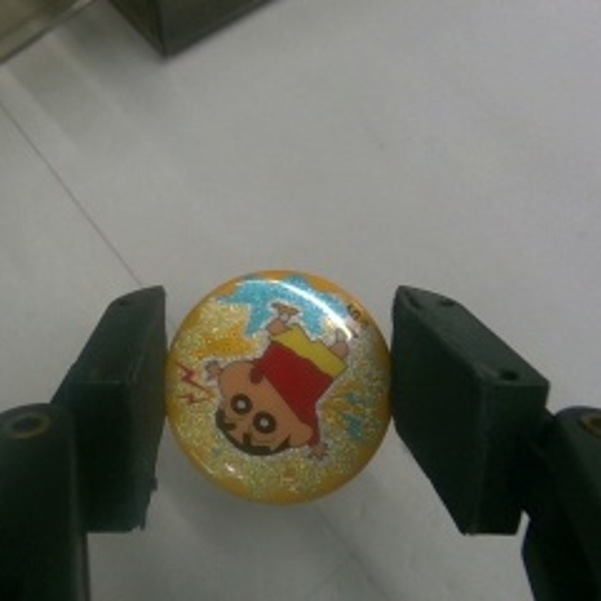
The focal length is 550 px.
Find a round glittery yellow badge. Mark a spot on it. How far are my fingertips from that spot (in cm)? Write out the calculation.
Where the fingertips would meet: at (275, 331), depth ≈ 11.2 cm
Round glittery yellow badge: at (279, 369), depth ≈ 8.4 cm
Forward = object depth − fingertip depth = 8.4 − 11.2 = -2.8 cm
Right of the fingertips ≈ -0.2 cm
Down from the fingertips ≈ 0.4 cm
Distance = √(forward² + right² + down²) = √((-2.8)² + (-0.2)² + 0.4²) = 2.8 cm
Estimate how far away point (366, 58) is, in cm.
18.6
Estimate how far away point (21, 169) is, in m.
0.172
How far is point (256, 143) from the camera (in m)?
0.174
